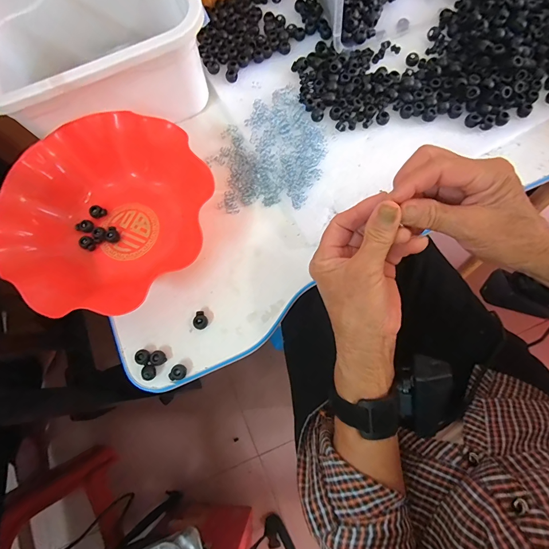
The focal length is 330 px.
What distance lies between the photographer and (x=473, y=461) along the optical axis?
0.312 metres

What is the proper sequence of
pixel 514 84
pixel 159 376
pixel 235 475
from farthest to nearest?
pixel 235 475 > pixel 514 84 > pixel 159 376

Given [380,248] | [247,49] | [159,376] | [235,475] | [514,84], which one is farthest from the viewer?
[235,475]

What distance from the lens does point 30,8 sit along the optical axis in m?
0.388

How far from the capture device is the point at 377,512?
27.2cm

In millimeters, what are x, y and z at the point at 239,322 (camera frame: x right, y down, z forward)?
(-39, 53, 359)

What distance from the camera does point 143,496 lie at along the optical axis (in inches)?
34.29

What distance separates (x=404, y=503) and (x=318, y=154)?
1.193 feet

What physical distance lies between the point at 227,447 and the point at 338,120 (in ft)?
2.835

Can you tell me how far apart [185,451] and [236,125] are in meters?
0.888

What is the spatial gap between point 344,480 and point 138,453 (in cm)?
85.3

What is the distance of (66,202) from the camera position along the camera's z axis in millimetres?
383

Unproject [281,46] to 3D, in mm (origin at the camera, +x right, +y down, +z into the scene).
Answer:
(9, -306, 440)

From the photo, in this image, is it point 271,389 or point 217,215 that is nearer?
point 217,215

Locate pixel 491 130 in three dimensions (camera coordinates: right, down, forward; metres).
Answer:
(0.259, -0.172, 0.392)

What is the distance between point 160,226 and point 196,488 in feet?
2.563

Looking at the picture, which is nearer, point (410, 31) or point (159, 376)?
point (159, 376)

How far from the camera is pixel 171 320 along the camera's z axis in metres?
0.359

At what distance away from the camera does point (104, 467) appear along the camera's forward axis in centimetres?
88.4

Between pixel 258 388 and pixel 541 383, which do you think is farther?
pixel 258 388

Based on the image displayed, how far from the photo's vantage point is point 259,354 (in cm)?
95.2

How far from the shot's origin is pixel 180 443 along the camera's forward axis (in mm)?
950

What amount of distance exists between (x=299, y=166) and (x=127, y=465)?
0.942 metres
